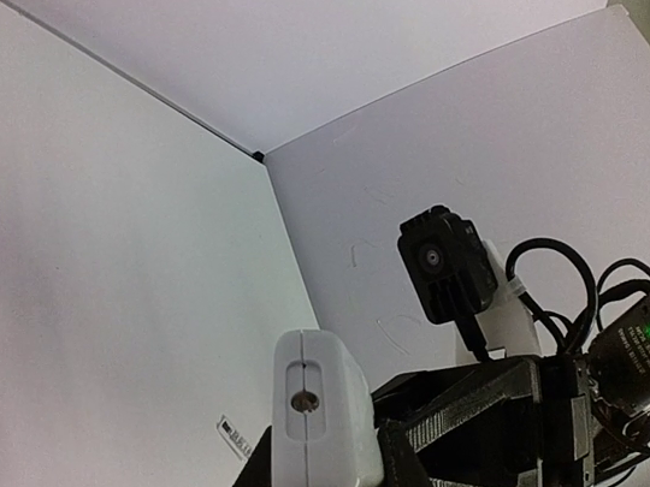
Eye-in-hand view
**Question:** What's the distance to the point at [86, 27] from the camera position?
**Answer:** 42.7 cm

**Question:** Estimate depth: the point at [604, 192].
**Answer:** 69.3 cm

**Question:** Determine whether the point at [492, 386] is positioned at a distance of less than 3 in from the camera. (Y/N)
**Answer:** N

